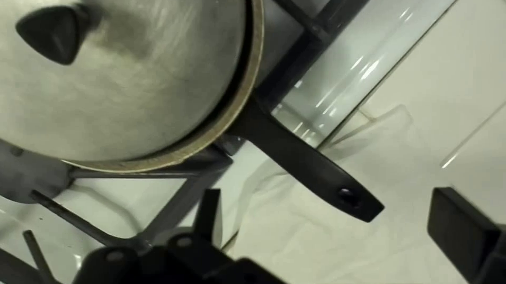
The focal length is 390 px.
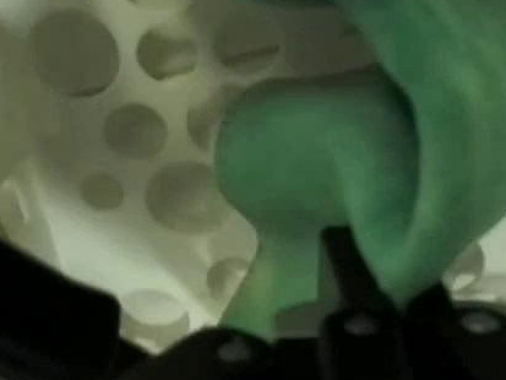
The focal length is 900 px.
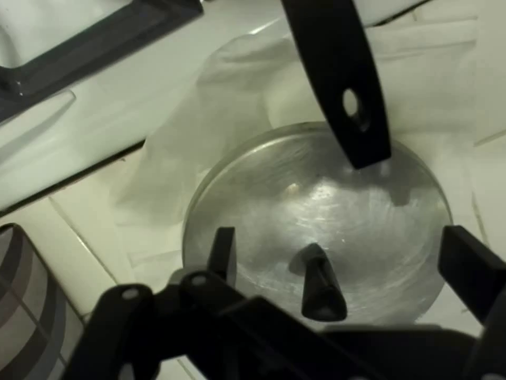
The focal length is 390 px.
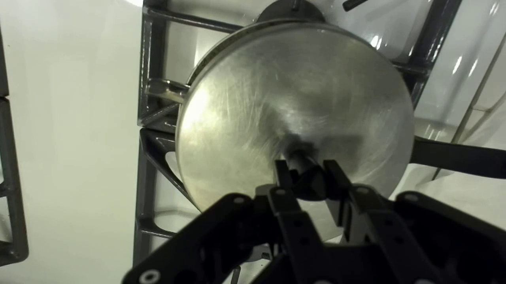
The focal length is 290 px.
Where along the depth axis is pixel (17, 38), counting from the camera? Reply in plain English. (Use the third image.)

It's 231 mm away.

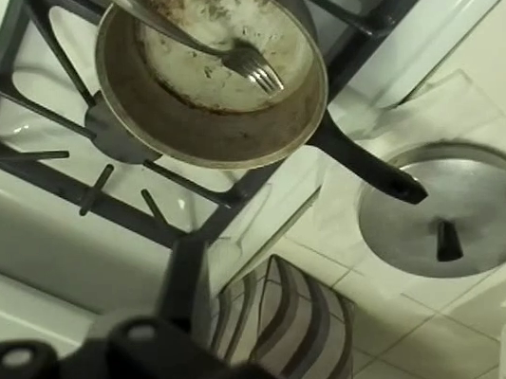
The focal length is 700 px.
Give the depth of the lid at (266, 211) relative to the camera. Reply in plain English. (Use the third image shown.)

Its depth is about 204 mm.

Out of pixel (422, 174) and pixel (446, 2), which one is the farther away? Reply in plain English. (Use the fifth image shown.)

Farther: pixel (422, 174)

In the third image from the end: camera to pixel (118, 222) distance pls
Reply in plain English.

I'd say 237 mm.

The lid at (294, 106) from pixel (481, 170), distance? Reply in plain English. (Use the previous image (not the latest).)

I get 161 mm.

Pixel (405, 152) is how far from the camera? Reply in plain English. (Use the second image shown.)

The camera is 151 mm from pixel (405, 152).

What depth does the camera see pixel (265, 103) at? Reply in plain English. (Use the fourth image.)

Looks like 169 mm.

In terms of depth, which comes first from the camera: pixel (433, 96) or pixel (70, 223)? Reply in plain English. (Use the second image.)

I'd say pixel (433, 96).

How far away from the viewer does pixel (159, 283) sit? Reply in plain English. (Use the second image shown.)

Close to 273 mm.

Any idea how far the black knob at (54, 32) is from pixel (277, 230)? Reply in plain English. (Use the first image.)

Around 227 mm, point to point.

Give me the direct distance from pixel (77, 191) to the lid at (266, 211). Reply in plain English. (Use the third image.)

114 mm

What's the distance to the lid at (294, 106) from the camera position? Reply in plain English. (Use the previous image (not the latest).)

Estimated at 171 mm.

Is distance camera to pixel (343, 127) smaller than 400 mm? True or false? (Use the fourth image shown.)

true

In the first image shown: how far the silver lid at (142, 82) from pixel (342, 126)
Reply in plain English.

They're about 161 mm apart.

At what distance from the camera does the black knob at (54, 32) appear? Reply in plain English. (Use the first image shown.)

I'd estimate 144 mm.

